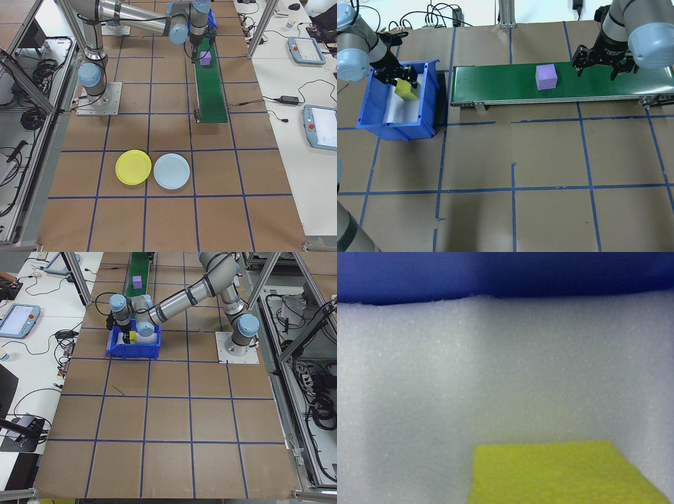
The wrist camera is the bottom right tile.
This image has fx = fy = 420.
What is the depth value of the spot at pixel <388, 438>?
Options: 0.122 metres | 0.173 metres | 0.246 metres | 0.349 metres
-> 0.173 metres
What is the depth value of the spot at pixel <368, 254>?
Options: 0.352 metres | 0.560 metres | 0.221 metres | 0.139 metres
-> 0.139 metres
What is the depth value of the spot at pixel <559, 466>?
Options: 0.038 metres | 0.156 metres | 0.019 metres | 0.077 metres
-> 0.156 metres
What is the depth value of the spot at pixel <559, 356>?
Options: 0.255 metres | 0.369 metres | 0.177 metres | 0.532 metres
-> 0.177 metres
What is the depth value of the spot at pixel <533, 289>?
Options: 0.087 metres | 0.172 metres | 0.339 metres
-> 0.172 metres
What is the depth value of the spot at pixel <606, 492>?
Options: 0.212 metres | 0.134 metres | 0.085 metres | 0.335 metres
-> 0.134 metres
